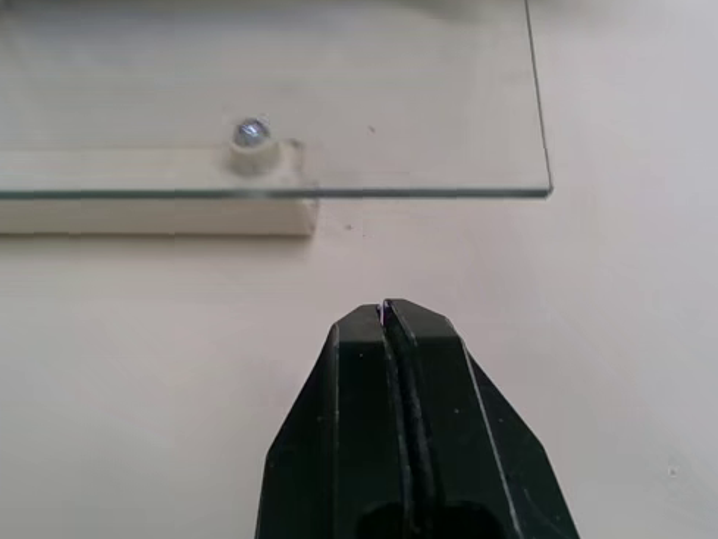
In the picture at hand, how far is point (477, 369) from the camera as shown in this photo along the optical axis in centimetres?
7.1

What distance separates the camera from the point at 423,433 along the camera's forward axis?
6.3 centimetres

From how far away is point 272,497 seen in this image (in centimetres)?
5.9

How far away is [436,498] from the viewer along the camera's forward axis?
0.057m

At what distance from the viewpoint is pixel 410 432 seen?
64mm

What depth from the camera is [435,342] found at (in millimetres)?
75

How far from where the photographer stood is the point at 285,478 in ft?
0.197

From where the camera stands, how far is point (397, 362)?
2.93 inches

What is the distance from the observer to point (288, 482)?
0.195 feet
